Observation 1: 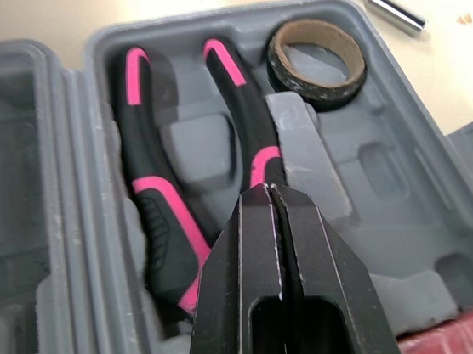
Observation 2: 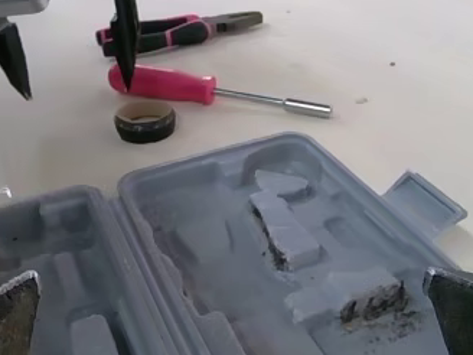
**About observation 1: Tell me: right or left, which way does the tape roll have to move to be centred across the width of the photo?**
left

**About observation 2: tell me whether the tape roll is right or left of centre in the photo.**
left

